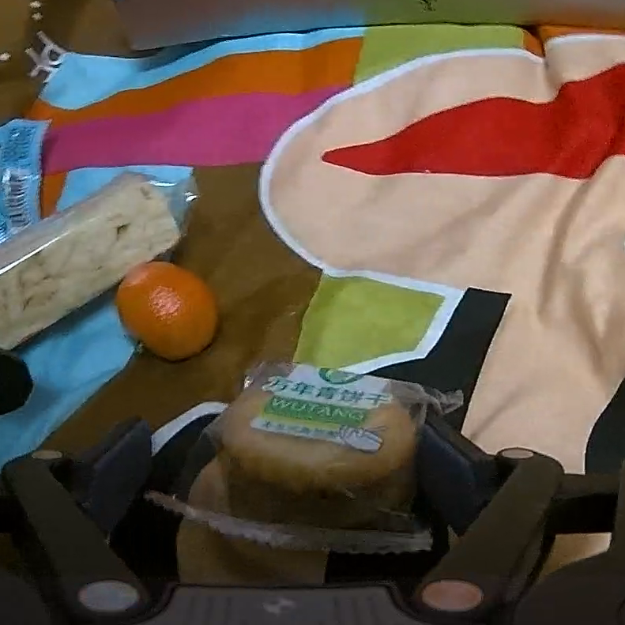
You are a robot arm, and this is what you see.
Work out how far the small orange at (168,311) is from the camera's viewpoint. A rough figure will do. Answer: 0.19 meters
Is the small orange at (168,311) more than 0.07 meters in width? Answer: no
